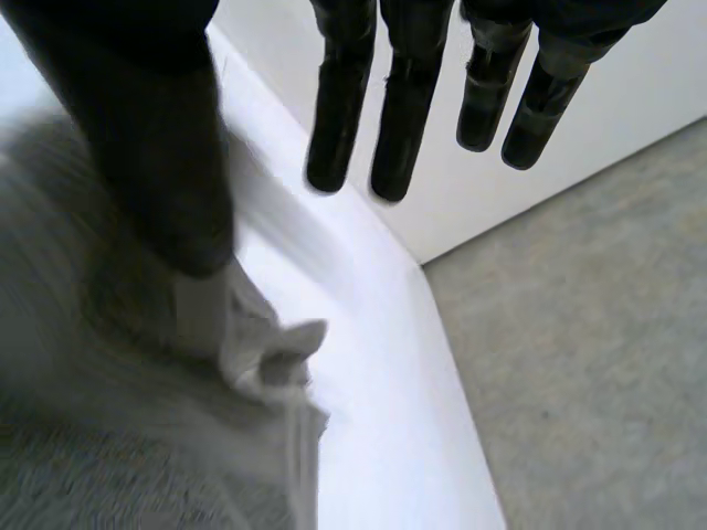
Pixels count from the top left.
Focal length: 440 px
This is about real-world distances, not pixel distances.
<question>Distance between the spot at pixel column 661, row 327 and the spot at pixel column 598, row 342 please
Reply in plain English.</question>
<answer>About 0.079 metres.</answer>
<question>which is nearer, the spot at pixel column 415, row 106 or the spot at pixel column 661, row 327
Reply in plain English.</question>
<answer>That would be the spot at pixel column 415, row 106.</answer>
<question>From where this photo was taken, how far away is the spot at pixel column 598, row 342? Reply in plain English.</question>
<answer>The spot at pixel column 598, row 342 sits about 0.615 metres away.</answer>
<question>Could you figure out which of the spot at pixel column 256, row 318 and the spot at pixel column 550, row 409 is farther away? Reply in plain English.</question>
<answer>The farther one is the spot at pixel column 550, row 409.</answer>
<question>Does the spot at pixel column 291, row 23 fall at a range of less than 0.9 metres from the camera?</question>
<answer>yes</answer>
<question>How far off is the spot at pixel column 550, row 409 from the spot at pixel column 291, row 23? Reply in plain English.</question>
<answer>Roughly 0.623 metres.</answer>
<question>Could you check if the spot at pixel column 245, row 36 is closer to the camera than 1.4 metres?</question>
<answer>yes</answer>
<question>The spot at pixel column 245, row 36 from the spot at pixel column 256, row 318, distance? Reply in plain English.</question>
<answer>Estimated: 0.433 metres.</answer>
